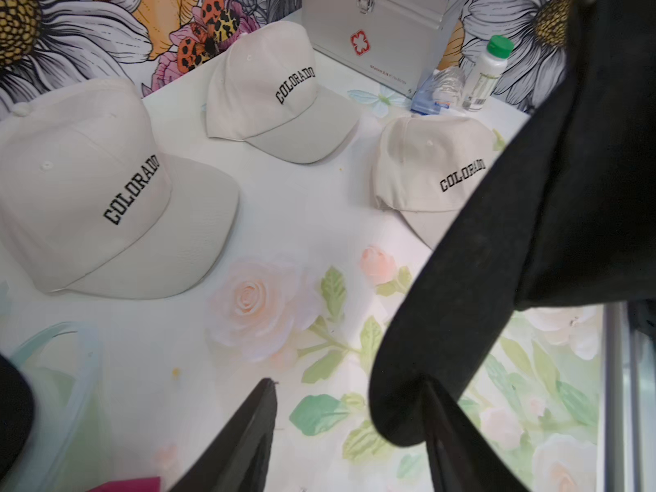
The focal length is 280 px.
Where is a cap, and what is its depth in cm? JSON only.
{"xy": [271, 108], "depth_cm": 40.4}
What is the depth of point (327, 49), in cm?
53.4
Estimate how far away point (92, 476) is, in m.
0.22
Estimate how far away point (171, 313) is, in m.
0.28
